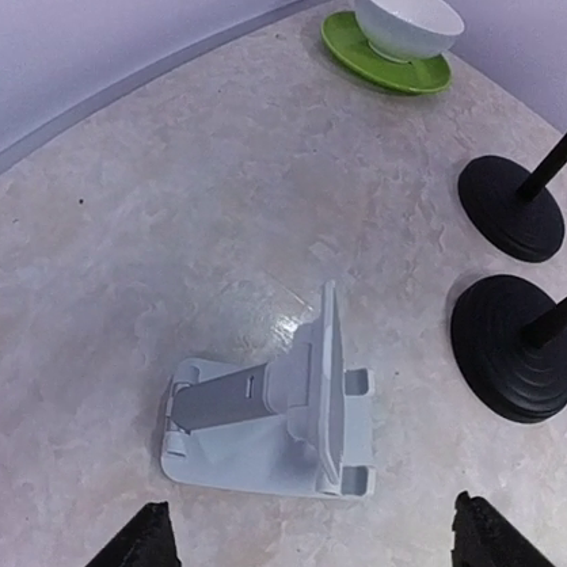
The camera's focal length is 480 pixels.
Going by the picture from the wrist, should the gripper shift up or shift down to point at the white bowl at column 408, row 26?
up
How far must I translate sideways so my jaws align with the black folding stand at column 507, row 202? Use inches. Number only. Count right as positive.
6.7
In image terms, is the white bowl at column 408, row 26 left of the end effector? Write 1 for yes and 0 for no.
0
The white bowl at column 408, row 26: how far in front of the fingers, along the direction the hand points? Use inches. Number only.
16.0
